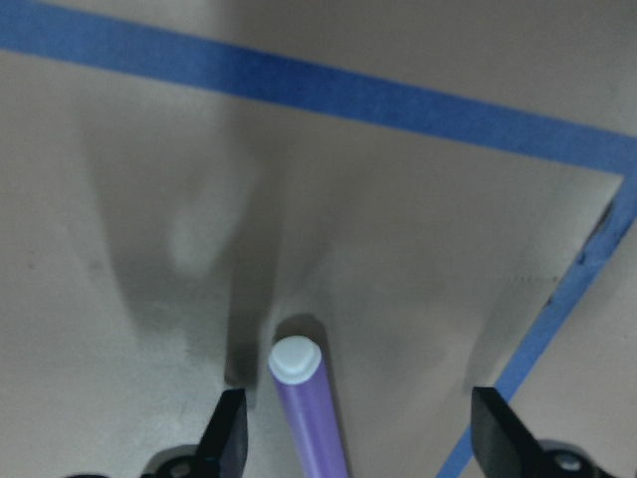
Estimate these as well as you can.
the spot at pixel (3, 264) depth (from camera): 0.113 m
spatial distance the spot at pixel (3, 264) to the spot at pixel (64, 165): 0.033 m
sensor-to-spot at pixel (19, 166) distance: 0.100 m
